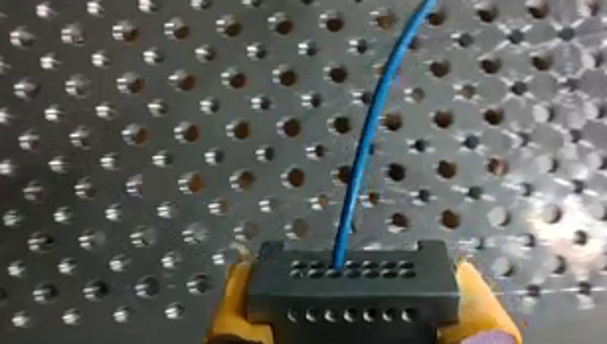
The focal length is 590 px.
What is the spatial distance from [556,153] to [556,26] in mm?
49

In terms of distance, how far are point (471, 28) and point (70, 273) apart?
0.184 metres

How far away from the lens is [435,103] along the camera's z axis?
23.2 centimetres

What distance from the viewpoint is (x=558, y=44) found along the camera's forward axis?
0.754 ft

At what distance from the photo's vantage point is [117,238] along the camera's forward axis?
238 mm

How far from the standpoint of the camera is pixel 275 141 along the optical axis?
0.772ft

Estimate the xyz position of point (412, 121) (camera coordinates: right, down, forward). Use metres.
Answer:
(0.043, -0.020, 0.232)

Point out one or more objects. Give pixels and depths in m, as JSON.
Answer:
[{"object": "table", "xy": [119, 97], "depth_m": 0.240}]

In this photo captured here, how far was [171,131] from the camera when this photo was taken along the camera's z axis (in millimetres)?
238

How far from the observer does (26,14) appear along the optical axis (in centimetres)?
24.3

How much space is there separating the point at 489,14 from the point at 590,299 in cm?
11.9

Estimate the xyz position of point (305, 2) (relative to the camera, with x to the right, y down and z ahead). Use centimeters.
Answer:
(0.1, -6.7, 24.0)

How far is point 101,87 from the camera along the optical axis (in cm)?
24.0

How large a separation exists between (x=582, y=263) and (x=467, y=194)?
0.052m

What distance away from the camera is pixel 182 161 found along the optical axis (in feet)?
0.778
